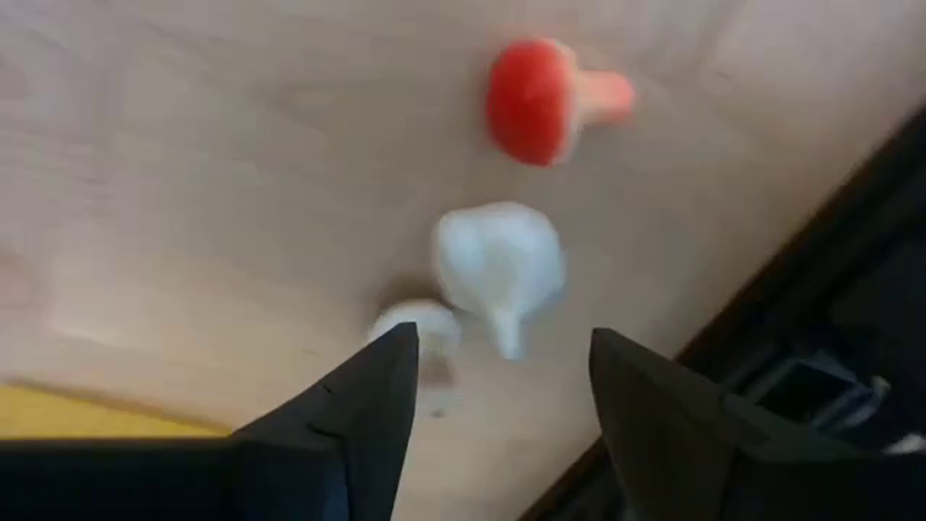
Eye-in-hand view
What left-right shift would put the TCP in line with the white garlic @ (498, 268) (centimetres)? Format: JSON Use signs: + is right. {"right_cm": -0.3}
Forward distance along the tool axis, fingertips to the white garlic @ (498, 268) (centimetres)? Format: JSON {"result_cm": 1.4}
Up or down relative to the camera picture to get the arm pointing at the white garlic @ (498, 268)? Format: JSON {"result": "up"}
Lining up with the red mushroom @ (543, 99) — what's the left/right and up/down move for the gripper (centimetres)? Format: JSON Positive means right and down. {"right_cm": 0.5, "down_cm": -5.3}
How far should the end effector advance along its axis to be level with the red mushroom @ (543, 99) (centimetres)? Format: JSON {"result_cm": 0.8}
